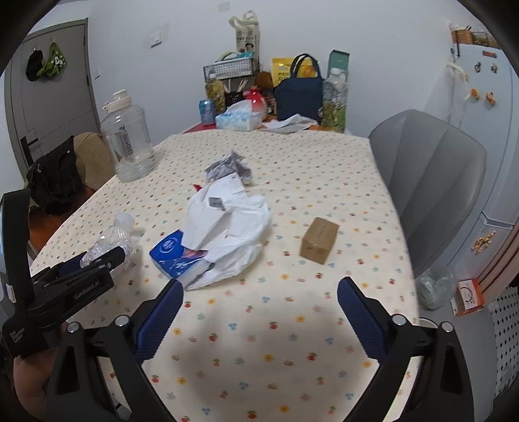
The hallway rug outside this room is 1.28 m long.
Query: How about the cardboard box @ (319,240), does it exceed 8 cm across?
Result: no
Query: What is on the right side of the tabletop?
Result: It is a small brown block-shaped object.
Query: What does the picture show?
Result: A table with a floral-patterned cover holds crumpled items, a small brown block and a large clear jar, with black robot grippers reaching in from the near edge and left side.
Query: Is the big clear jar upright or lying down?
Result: Upright
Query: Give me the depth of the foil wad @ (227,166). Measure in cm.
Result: 30.3
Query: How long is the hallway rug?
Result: 1.28 m
